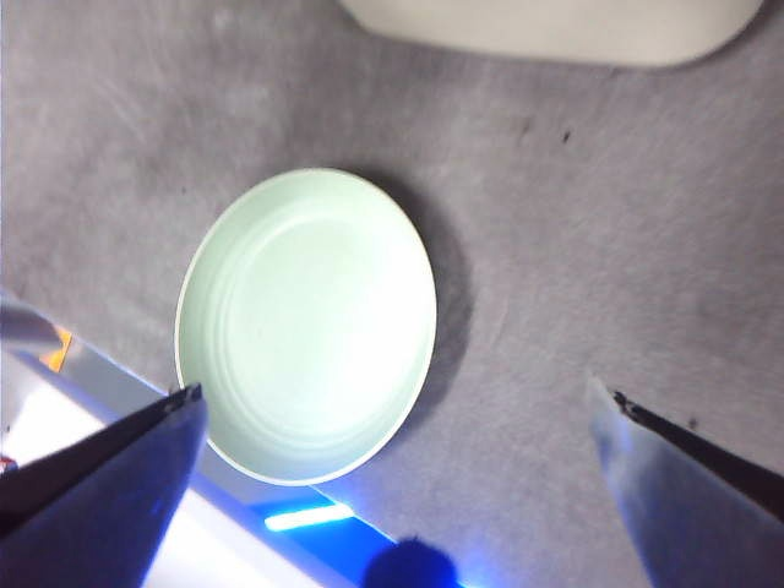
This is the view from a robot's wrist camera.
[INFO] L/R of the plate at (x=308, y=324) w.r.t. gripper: Left
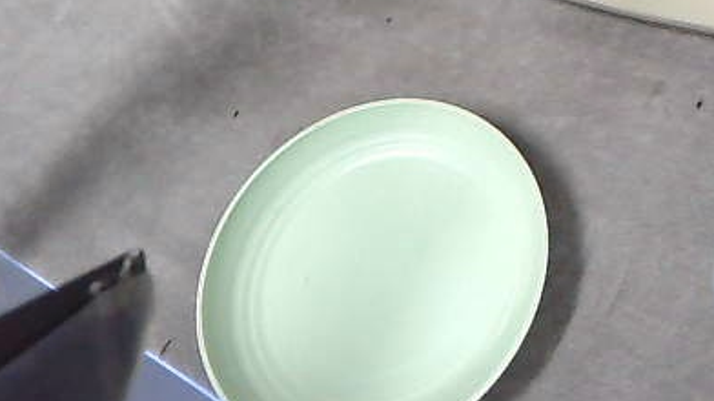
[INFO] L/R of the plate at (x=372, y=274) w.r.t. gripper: Left
